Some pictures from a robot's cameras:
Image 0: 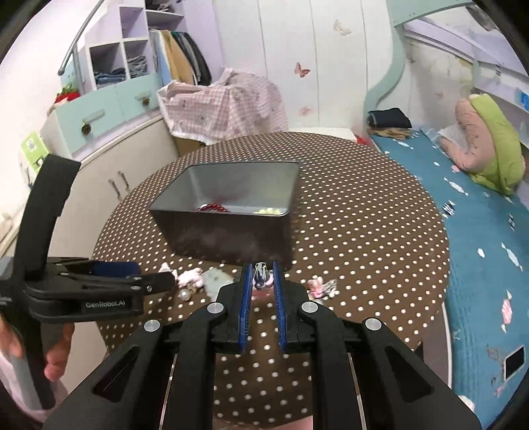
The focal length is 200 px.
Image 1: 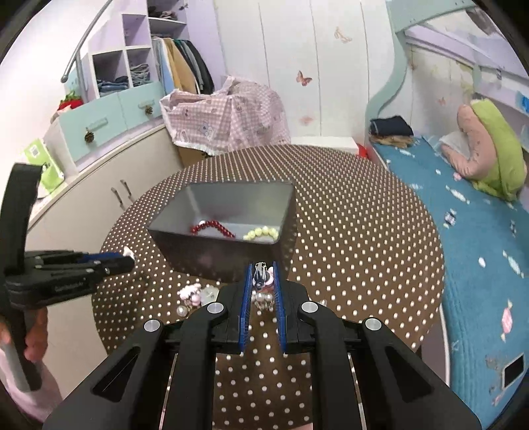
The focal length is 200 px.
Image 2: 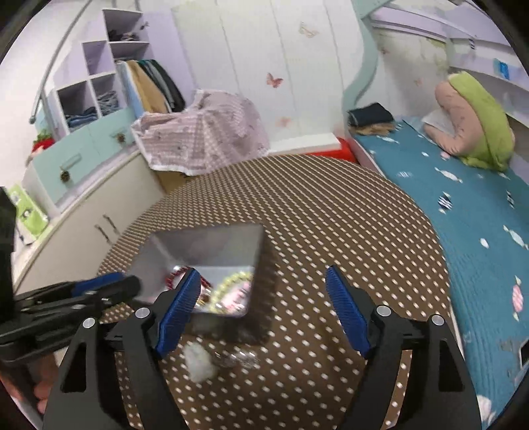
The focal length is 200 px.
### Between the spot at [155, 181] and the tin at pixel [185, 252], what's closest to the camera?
the tin at pixel [185, 252]

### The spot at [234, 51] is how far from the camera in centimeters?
117.8 centimeters

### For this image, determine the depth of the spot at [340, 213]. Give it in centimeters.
27.3 centimeters

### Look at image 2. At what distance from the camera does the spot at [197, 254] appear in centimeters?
23.9 centimeters

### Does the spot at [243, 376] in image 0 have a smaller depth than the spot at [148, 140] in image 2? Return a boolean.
true

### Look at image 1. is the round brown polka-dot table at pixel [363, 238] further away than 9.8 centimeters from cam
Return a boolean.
true

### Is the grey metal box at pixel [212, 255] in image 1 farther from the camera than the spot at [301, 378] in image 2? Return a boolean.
true

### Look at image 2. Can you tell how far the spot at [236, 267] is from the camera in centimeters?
24.0 centimeters

